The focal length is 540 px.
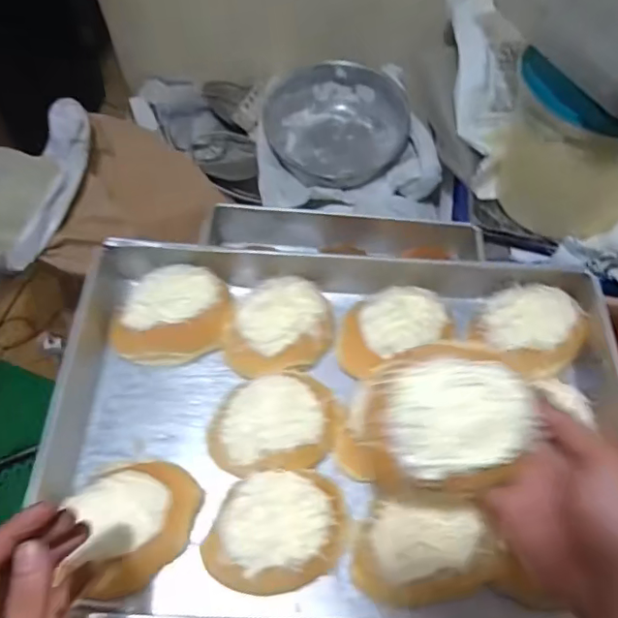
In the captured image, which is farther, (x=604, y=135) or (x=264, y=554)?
(x=604, y=135)

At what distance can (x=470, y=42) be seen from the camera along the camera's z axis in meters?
1.004

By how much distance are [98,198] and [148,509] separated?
0.682 meters

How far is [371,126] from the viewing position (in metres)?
1.303

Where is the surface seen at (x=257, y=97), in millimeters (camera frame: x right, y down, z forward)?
(-126, -516, 1314)

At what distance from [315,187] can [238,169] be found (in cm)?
17.4

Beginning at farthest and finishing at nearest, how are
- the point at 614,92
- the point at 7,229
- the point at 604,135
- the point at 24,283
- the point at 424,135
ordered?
the point at 24,283, the point at 424,135, the point at 7,229, the point at 604,135, the point at 614,92

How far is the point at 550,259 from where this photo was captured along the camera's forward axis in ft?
3.284

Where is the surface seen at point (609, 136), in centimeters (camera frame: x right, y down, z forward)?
(42.3, -24.3, 75.9)

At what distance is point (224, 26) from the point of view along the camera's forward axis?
1.402 m

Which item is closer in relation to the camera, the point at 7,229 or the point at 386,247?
the point at 386,247

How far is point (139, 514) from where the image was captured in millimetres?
436

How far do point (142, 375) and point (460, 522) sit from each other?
33.0 cm

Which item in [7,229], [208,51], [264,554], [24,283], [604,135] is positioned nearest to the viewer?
[264,554]

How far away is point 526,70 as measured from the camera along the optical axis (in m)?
0.839

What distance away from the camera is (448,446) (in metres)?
0.331

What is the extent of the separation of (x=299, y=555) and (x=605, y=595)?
0.218 meters

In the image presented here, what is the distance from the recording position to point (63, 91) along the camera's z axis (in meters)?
2.101

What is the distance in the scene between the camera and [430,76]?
3.372 ft

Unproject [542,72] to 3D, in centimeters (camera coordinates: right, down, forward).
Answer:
(34.9, -35.3, 80.4)

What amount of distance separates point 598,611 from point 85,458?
0.423m

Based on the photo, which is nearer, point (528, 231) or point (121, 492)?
point (121, 492)

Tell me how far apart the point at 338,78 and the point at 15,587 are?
1233 mm
